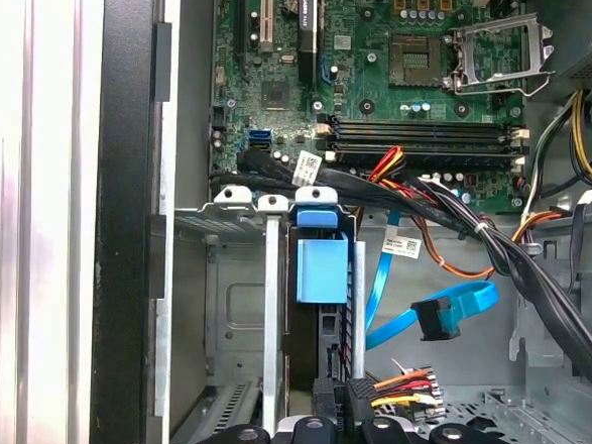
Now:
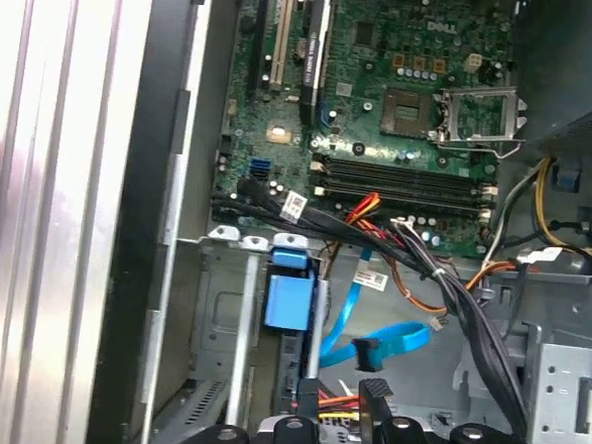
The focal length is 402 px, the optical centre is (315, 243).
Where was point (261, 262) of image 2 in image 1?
[282, 228]
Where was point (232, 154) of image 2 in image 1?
[227, 128]
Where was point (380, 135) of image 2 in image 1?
[389, 89]
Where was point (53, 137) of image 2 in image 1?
[24, 135]
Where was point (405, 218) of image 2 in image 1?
[430, 175]
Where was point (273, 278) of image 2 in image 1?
[300, 243]
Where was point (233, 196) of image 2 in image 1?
[233, 172]
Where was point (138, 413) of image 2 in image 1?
[153, 429]
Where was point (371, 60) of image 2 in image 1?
[369, 6]
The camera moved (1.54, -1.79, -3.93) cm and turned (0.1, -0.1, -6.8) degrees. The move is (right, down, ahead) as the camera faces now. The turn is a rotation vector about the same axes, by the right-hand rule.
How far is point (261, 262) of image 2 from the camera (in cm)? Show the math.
In image 1: (282, 228)
Lens distortion: small
Without the rotation = (282, 228) rotated by (-0.1, 0.1, 6.8) degrees = (285, 225)
Disparity in y = 225 - 262 = -37 px
Pixels from centre = 225 - 243 = -18 px
Depth = (focal length · move down - pixels from centre · move ahead) / disparity = (402 · (-1.79) - (-18) · (-3.93)) / (-37) = (-719.58 - 70.74) / (-37) = -790.32 / (-37) = 21.4 cm
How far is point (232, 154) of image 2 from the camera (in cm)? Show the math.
In image 1: (227, 128)
Lens distortion: small
Without the rotation = (227, 128) rotated by (-0.1, 0.1, 6.8) degrees = (242, 119)
Disparity in y = 119 - 154 = -35 px
Pixels from centre = 119 - 243 = -124 px
Depth = (focal length · move down - pixels from centre · move ahead) / disparity = (402 · (-1.79) - (-124) · (-3.93)) / (-35) = (-719.58 - 487.32) / (-35) = -1206.9 / (-35) = 34.5 cm
